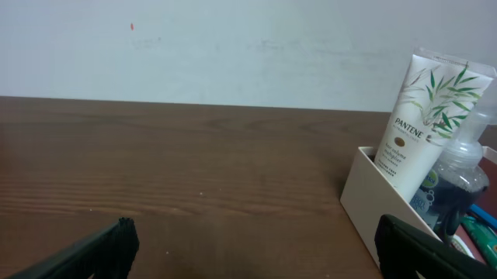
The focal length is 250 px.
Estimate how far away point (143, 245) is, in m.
0.272
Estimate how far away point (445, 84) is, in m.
0.221
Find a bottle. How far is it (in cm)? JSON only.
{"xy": [456, 182], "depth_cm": 25.9}
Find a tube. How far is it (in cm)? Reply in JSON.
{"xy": [446, 84], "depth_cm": 22.1}
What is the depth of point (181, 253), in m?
0.266
